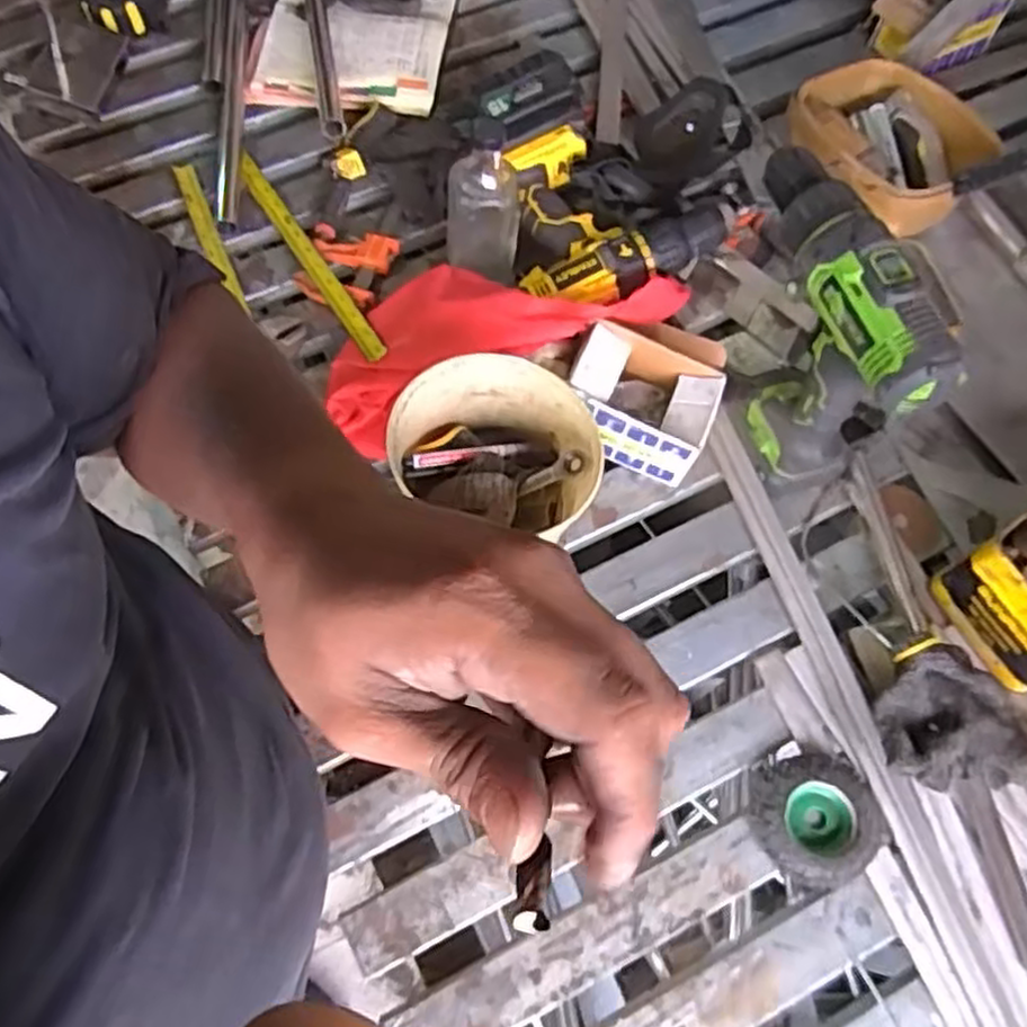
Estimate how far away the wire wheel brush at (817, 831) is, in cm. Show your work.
Edges: (748, 823), (886, 823)
Real size parallel to the image plane ≈ 10.7 cm
Size in the image = 886 - 748 = 138 px
Focal length ≈ 810 px
Depth = focal length × real size / size in the image = 810 × 10.7 / 138 = 62.8 cm
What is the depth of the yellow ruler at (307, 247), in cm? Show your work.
Edges: (240, 162), (381, 358)
Real size parallel to the image plane ≈ 24.6 cm
Size in the image = √((381 - 240)² + (358 - 162)²) = 241 px
Depth = focal length × real size / size in the image = 810 × 24.6 / 241 = 82.7 cm
